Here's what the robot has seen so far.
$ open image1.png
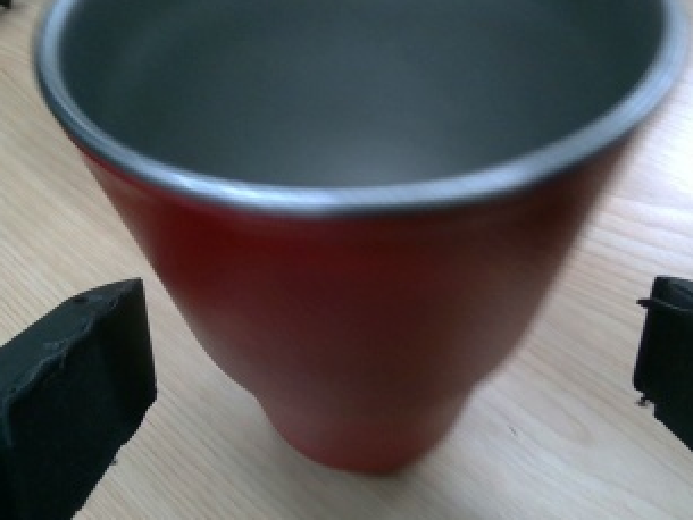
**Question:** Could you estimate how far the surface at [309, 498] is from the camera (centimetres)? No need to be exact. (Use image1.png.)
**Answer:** 15 cm

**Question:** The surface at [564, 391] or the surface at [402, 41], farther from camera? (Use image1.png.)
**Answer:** the surface at [564, 391]

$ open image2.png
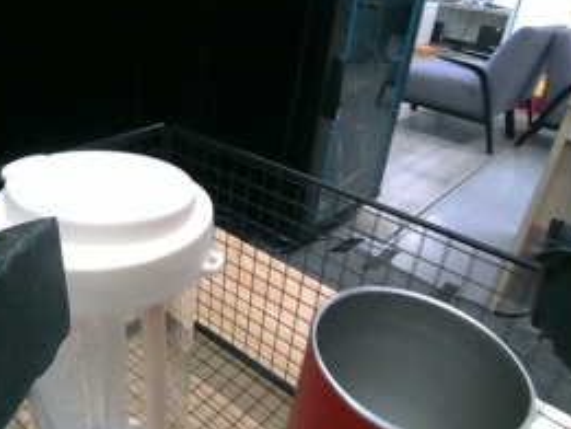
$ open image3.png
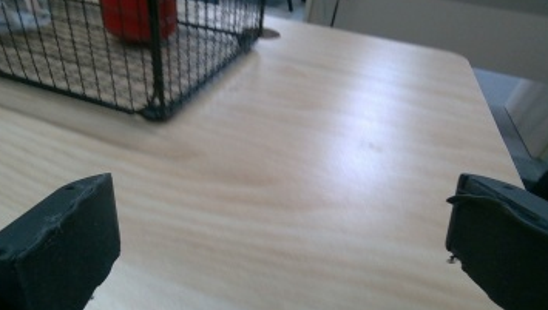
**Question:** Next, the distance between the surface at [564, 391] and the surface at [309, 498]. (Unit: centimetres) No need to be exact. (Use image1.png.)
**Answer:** 9 cm

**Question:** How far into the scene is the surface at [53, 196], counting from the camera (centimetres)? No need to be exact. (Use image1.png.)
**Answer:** 24 cm

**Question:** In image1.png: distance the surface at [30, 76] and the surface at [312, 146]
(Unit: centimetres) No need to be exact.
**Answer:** 26 cm

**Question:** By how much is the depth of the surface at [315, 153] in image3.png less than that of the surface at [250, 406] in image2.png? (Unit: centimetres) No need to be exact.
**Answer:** 10 cm

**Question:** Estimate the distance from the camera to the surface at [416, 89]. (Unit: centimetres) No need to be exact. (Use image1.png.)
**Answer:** 13 cm

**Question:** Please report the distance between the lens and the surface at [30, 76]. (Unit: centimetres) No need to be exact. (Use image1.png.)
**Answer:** 30 cm

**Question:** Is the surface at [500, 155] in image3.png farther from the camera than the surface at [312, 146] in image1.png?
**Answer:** yes

